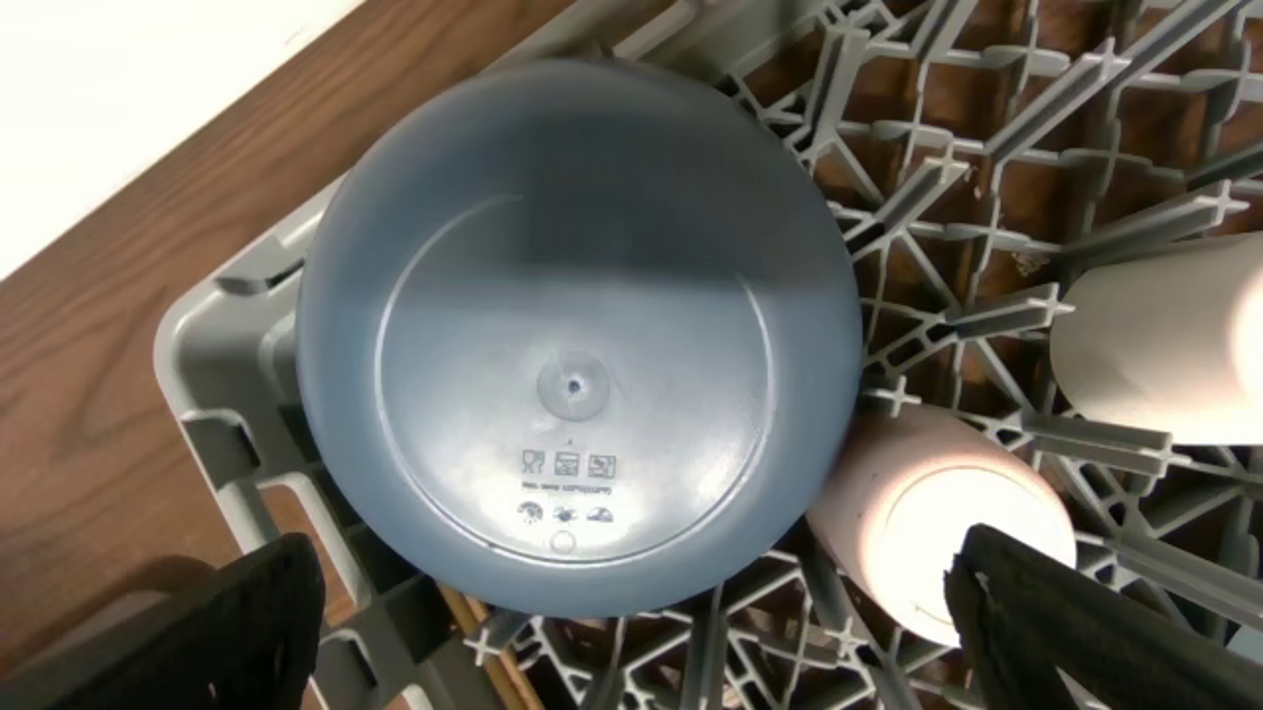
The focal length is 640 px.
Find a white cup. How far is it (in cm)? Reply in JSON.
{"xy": [922, 482], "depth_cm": 17.9}
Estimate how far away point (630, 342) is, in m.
0.187
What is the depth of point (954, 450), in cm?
18.1
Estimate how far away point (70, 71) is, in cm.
36.8
